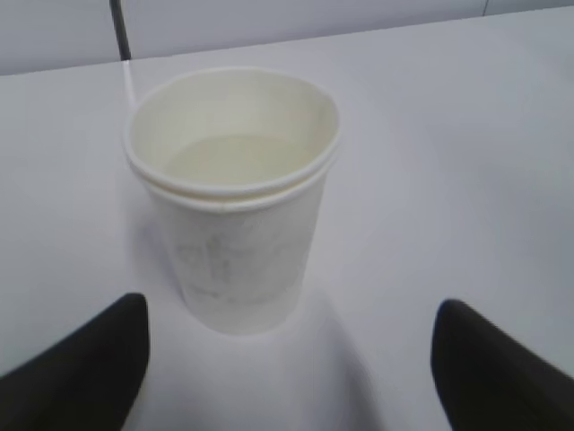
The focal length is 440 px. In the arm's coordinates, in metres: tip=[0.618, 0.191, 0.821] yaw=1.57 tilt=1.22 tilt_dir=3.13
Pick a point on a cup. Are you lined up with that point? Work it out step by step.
Cup: at (234, 206)
Going straight down, the gripper lands at: (289, 395)
Offset right in the image ≈ -0.017 m
Offset up in the image ≈ 0.013 m
Image right, in the arm's axes = (cos(yaw), sin(yaw)) = (cos(1.57), sin(1.57)) = (0.001, 1.000)
Image up, in the arm's axes = (-sin(yaw), cos(yaw)) = (-1.000, 0.001)
Move = offset right × image right + offset up × image up = -0.017 × (0.001, 1.000) + 0.013 × (-1.000, 0.001) = (-0.013, -0.017) m
New position = tip + move = (0.618, 0.191) + (-0.013, -0.017) = (0.605, 0.174) m
Length of the move = √((-0.013)² + (-0.017)²) = 0.021 m
Lined up (within 0.02 m)? 0.021 ≥ 0.02, so no
